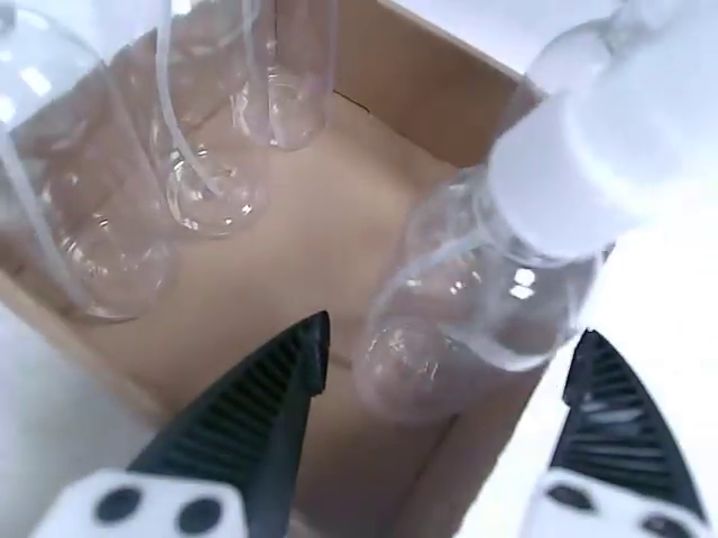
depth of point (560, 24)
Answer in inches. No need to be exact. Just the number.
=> 12
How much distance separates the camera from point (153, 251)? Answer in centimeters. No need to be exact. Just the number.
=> 19
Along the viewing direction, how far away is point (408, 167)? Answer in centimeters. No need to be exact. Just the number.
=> 23
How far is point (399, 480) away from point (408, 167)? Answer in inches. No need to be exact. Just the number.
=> 5
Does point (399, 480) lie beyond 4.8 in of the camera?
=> yes
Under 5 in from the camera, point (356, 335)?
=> no
